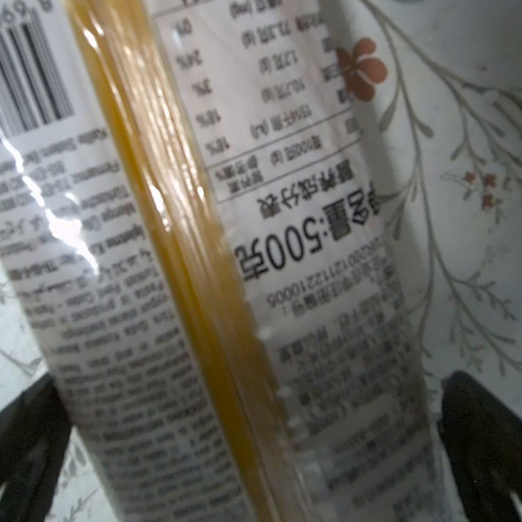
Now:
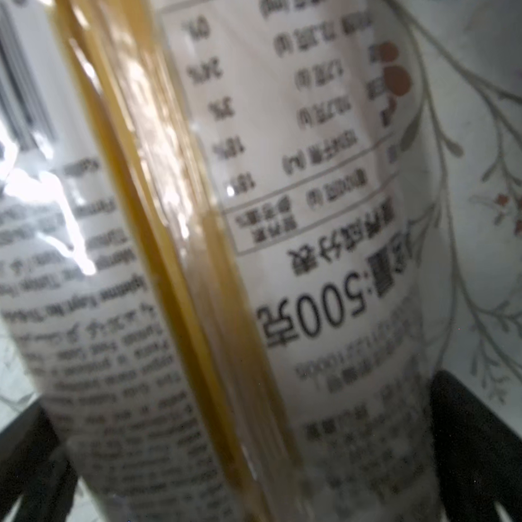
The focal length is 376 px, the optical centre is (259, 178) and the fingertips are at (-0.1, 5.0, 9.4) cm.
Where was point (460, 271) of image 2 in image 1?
[436, 242]
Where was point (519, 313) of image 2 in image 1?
[490, 283]
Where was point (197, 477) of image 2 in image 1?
[190, 408]
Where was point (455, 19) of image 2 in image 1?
[423, 20]
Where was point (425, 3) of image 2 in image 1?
[397, 6]
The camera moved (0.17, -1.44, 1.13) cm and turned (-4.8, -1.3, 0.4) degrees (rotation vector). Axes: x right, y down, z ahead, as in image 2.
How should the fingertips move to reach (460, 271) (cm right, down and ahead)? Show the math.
Match in image 1: (436, 242)
Lens distortion: small
Corrected for the turn = (436, 242) rotated by (4.8, 1.3, -0.4) degrees = (445, 209)
Disparity in y = 209 − 271 = -62 px
Pixels from centre = 209 − 178 = 31 px
Depth = (focal length × move down − pixels from centre × move ahead) / disparity = (376 × (-1.44) − 31 × 1.13) / (-62) = (-541.44 − 35.03) / (-62) = -576.47 / (-62) = 9.3 cm
Right of the camera = (x − centre x) × depth / focal length = (460 − 259) × 9.3 / 376 = 5.0 cm
Down from the camera = (y − centre y) × depth / focal length = (271 − 178) × 9.3 / 376 = 2.3 cm
From the fingertips = (right, down, depth) − fingertips = (5.0, 2.3, 9.3) − (-0.1, 5.0, 9.4) = (5.1, -2.7, -0.1) cm
Between the fingers? no
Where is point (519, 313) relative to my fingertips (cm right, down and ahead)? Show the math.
Match in image 1: (490, 283)
Lens distortion: small
Corrected for the turn = (490, 283) rotated by (4.8, 1.3, -0.4) degrees = (498, 249)
Disparity in y = 249 − 313 = -64 px
Pixels from centre = 249 − 178 = 71 px
Depth = (focal length × move down − pixels from centre × move ahead) / disparity = (376 × (-1.44) − 71 × 1.13) / (-64) = (-541.44 − 80.23) / (-64) = -621.67 / (-64) = 9.7 cm
Right of the camera ≈ 6.8 cm
Down from the camera ≈ 3.3 cm
From the fingertips = (right, down, depth) − fingertips = (6.8, 3.3, 9.7) − (-0.1, 5.0, 9.4) = (6.9, -1.7, 0.3) cm
Between the fingers? no
